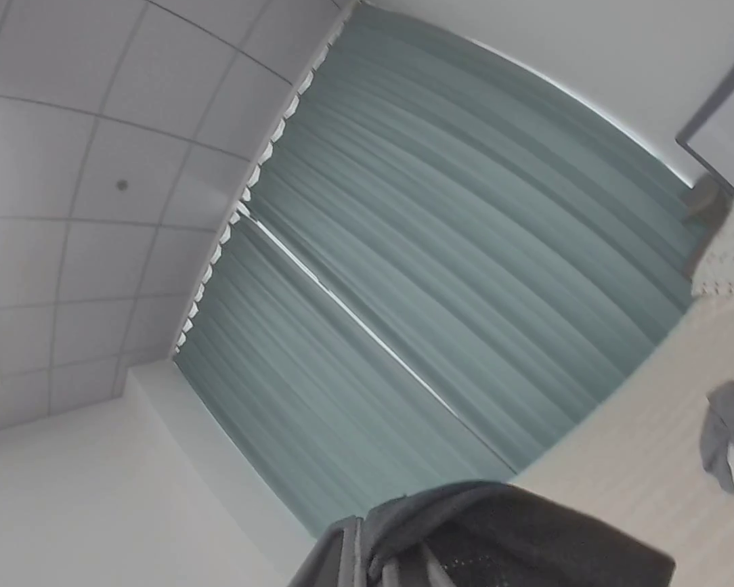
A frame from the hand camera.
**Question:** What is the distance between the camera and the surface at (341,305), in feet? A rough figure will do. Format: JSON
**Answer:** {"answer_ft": 7}

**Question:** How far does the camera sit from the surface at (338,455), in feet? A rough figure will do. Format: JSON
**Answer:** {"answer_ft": 7}

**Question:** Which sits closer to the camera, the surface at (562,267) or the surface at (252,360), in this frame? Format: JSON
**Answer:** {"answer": "surface at (562,267)"}

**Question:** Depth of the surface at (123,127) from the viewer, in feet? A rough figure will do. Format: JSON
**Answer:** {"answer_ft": 5}

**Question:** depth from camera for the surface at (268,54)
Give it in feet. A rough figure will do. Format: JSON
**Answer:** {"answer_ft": 6}

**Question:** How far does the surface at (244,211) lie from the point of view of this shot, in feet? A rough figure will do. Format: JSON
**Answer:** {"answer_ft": 8}

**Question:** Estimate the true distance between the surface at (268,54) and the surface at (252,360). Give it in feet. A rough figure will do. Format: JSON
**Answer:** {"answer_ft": 7}

